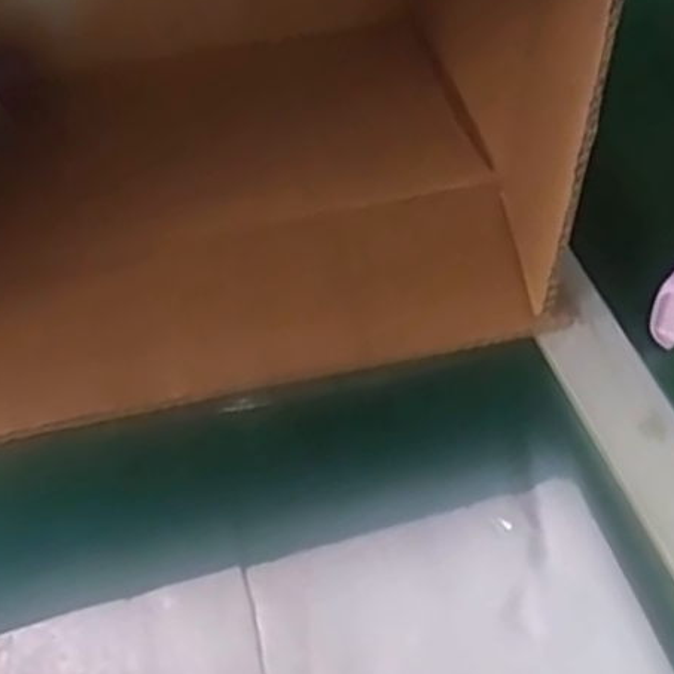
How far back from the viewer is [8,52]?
1.779ft

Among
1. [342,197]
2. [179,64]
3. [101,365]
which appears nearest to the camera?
[101,365]

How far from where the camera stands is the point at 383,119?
0.564 meters

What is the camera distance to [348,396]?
1.560 ft

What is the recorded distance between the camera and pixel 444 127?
557 millimetres

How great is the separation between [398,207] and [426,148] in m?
0.043

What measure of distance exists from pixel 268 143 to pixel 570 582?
0.290 metres

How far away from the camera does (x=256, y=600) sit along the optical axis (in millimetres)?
382

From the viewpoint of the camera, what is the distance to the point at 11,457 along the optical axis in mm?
447

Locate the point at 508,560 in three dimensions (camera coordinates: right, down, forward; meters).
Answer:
(0.066, 0.087, 0.392)

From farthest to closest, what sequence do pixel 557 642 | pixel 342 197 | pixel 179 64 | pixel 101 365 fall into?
pixel 179 64, pixel 342 197, pixel 101 365, pixel 557 642

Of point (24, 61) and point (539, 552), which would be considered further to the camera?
point (24, 61)

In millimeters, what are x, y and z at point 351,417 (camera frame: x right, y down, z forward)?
(7, 38, 482)

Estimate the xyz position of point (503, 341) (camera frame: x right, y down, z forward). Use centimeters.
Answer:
(7.8, 0.2, 47.6)

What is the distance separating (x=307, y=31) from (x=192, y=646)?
37.9 centimetres

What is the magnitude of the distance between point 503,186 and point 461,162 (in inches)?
1.08

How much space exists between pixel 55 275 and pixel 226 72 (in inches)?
6.90

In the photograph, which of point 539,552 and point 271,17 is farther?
point 271,17

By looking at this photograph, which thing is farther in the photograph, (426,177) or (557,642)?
(426,177)

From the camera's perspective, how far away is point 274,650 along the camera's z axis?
1.221ft

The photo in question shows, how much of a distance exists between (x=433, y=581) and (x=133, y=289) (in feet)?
0.667

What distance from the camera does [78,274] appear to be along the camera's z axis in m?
0.494

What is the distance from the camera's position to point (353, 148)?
1.816 ft
